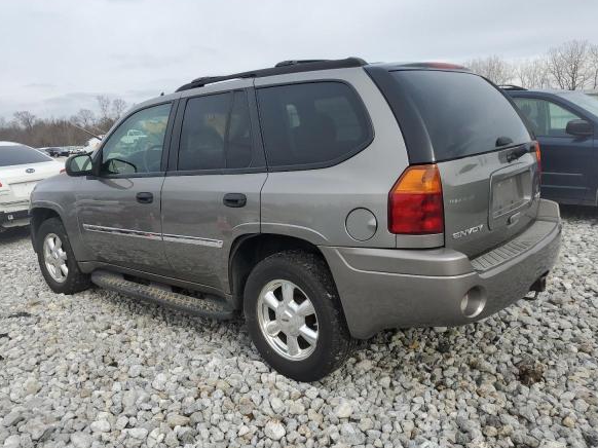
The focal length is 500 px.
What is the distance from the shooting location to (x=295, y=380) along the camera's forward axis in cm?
300

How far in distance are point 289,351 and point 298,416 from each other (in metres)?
0.40

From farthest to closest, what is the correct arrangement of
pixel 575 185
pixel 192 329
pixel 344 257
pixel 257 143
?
pixel 575 185, pixel 192 329, pixel 257 143, pixel 344 257

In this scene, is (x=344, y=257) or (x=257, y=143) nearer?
(x=344, y=257)

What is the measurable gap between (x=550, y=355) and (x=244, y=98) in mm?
2527

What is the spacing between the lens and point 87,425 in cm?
274

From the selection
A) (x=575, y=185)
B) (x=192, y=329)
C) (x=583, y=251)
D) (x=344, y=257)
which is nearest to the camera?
(x=344, y=257)

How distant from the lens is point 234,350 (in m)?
3.46

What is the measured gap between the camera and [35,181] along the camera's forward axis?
763 centimetres

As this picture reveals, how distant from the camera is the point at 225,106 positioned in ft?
10.7

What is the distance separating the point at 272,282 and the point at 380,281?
745 millimetres

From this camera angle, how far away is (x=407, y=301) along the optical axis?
96.2 inches

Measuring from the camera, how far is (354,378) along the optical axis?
302 centimetres

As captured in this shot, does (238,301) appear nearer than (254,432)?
No

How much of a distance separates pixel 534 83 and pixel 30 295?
57.0m

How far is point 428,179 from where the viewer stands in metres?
2.37

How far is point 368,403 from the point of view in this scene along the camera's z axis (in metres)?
2.78

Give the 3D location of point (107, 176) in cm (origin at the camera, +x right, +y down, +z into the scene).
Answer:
(-156, -39, 404)

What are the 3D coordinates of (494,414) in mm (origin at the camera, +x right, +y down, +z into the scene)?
(1026, 999, 2598)

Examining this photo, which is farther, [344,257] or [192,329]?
[192,329]

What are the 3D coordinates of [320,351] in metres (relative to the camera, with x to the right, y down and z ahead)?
(0.12, 0.72, 2.79)

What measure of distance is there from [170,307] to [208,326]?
1.42 ft

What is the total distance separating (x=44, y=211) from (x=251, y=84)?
9.73ft
